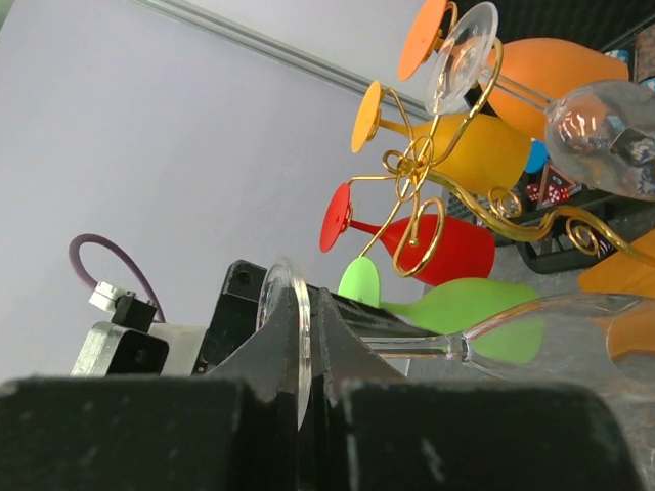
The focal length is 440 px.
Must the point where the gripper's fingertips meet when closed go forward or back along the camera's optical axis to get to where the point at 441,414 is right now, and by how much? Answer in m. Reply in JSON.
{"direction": "back", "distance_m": 0.117}

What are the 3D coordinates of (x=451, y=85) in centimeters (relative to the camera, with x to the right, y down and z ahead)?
(7.9, -10.2, 28.4)

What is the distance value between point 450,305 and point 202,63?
0.784 metres

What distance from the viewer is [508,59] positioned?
0.362m

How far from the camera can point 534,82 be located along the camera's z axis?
35.5 cm

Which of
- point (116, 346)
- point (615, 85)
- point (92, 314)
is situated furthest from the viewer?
point (92, 314)

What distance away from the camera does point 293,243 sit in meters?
0.930

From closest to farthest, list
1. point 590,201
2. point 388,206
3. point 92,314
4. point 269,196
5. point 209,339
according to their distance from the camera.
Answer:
point 209,339, point 590,201, point 92,314, point 269,196, point 388,206

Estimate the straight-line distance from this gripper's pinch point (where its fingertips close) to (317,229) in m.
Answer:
0.805

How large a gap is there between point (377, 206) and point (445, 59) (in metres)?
0.707

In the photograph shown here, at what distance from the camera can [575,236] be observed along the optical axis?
40.6 centimetres

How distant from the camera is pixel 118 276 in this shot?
0.807 meters

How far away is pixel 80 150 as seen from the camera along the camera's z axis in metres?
0.815

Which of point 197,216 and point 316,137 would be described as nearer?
point 197,216

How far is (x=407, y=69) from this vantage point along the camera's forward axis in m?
0.363

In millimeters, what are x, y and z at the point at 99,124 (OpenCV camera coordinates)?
(-438, -233, 832)

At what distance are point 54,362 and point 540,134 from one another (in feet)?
2.687

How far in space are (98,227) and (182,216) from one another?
0.504 ft

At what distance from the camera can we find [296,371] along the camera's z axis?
3.17 inches

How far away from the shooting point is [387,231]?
1.500ft

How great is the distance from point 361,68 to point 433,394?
102.8 cm

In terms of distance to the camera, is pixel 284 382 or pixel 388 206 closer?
pixel 284 382

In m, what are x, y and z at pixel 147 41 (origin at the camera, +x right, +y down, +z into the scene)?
(-0.366, -0.415, 0.883)

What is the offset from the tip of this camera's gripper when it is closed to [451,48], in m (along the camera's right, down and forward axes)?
(0.089, -0.148, 0.146)

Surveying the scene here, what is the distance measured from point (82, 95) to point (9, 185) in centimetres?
21.5

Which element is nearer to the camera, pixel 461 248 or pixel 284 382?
pixel 284 382

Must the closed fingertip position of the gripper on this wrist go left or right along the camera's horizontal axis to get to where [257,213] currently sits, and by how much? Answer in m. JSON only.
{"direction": "left", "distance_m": 0.139}
